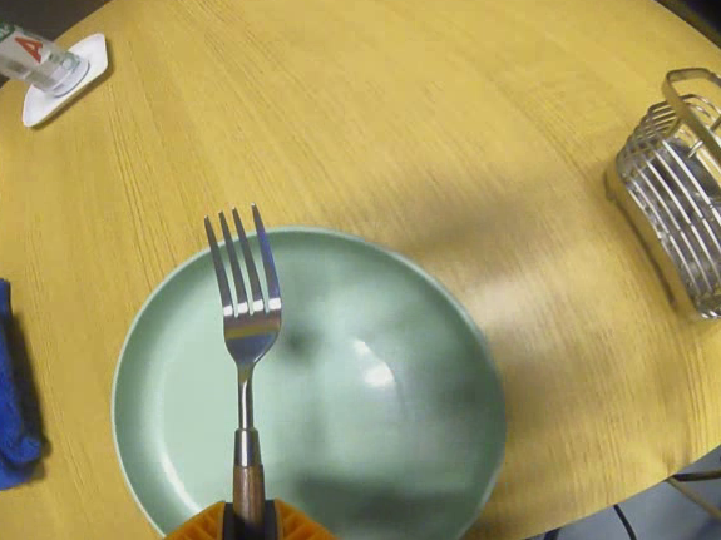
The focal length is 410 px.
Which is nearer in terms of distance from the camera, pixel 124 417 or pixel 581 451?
pixel 581 451

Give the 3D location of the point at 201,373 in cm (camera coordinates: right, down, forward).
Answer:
(-8.6, 6.4, 20.4)

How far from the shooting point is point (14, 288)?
0.28 m

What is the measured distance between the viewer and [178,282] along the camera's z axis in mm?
202

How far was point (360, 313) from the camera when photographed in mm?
194

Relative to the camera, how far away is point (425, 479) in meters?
0.16

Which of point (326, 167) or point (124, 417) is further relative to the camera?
point (326, 167)

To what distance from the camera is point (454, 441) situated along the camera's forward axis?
0.16 meters

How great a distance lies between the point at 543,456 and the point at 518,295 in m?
0.09

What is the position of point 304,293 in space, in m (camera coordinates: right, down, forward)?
(-0.028, 0.013, 0.203)

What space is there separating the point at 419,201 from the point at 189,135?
176 millimetres

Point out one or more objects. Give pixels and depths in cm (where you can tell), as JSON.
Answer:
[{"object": "plate", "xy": [420, 431], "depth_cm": 17.2}, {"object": "bench", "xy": [396, 105], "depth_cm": 24.1}, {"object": "fork", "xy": [246, 307], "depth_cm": 14.7}, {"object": "wire cutlery holder", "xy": [707, 208]}]

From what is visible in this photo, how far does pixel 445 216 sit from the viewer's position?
21.2 cm

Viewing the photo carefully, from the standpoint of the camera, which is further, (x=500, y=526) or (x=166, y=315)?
(x=166, y=315)

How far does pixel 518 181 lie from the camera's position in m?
0.21

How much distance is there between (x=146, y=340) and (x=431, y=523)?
0.18 metres

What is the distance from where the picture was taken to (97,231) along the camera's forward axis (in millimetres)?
268

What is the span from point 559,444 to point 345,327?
12.5 centimetres
